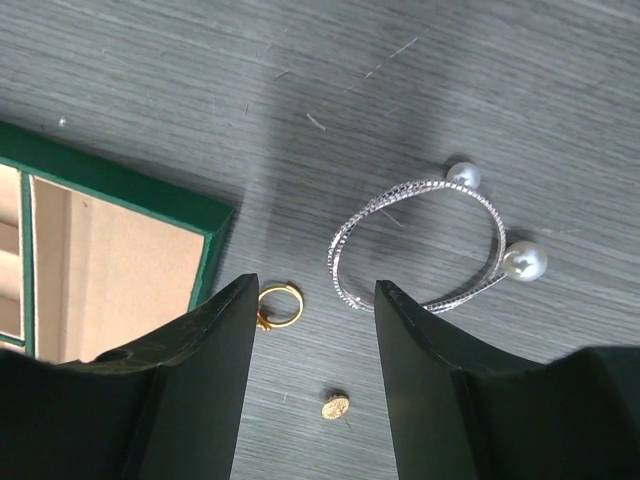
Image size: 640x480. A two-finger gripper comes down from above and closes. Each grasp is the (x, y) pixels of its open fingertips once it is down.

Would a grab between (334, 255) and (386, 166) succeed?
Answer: No

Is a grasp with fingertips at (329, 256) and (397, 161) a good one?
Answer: No

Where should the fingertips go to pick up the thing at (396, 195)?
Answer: [[355, 168], [395, 228]]

